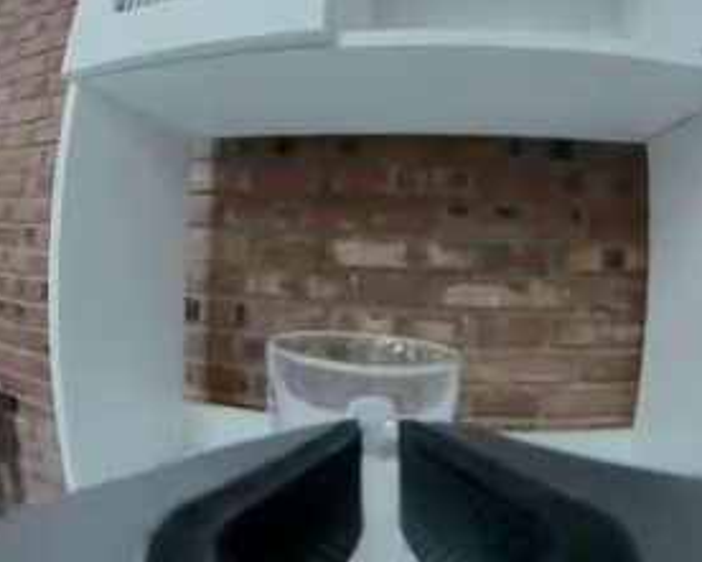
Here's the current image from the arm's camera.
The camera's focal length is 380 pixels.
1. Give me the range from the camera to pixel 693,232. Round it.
14 inches
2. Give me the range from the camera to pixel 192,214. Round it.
26 inches
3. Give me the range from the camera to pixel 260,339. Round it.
26 inches
